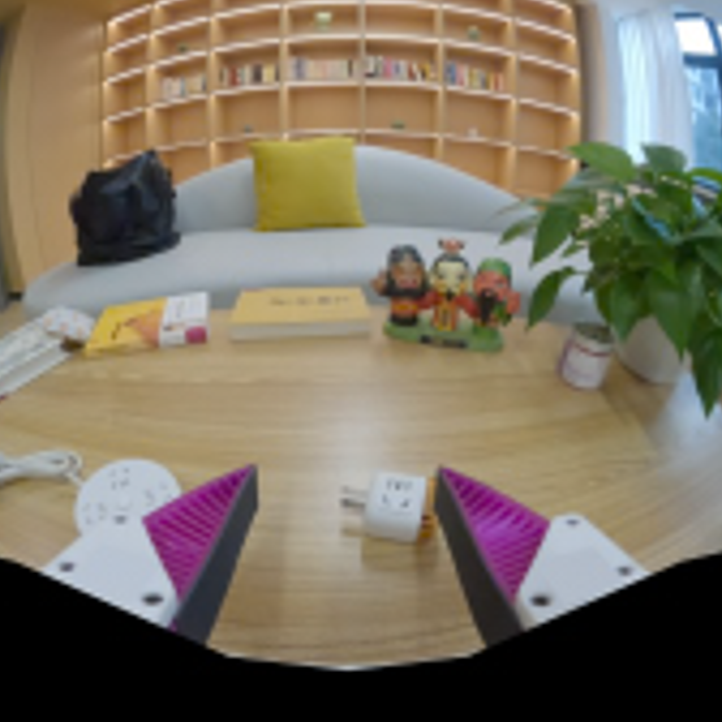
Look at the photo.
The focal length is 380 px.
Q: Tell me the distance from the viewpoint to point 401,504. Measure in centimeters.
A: 24cm.
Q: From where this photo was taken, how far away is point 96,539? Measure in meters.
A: 0.08m.
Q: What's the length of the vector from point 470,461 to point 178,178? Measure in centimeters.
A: 310cm.
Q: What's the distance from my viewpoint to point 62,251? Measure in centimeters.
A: 200cm.
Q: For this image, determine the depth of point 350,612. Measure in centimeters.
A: 21cm.
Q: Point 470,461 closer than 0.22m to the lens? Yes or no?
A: No.
